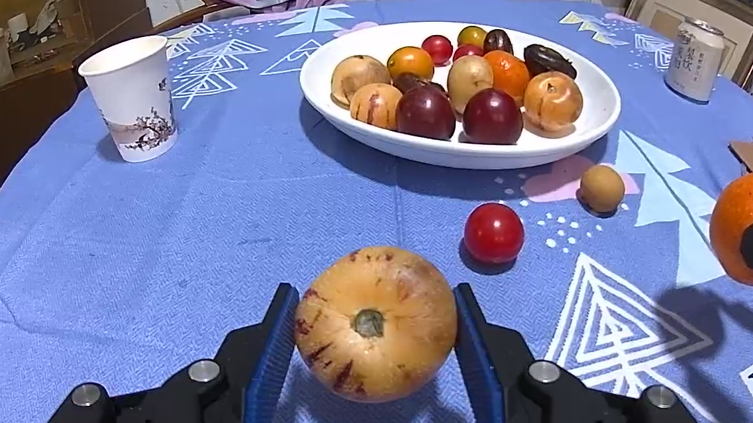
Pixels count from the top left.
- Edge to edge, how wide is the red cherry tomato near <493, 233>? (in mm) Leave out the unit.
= 30
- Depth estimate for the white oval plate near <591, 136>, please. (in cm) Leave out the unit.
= 22.1
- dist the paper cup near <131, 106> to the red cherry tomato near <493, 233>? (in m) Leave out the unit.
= 0.253
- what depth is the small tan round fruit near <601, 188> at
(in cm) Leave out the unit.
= 21.3
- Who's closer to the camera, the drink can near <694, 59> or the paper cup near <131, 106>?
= paper cup
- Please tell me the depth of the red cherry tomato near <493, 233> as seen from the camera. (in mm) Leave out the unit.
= 185
